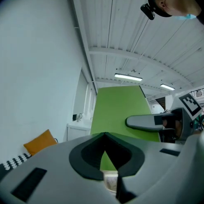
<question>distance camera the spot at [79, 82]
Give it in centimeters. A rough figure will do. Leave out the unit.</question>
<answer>213</answer>
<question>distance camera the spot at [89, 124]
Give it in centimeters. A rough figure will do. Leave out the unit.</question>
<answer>154</answer>
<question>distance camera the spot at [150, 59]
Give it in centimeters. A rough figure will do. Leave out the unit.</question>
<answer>138</answer>
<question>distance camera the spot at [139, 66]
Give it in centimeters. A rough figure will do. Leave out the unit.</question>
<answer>188</answer>
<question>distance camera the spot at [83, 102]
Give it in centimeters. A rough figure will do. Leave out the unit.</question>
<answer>292</answer>
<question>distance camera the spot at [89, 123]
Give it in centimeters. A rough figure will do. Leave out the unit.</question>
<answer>164</answer>
